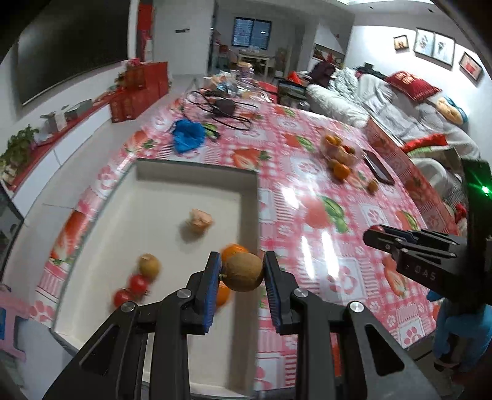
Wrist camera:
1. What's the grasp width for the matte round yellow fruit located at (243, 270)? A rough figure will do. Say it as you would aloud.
Twenty-three millimetres.
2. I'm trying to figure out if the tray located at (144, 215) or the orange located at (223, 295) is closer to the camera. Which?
The orange.
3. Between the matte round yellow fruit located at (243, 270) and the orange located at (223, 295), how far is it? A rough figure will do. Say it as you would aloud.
Seventy-eight millimetres.
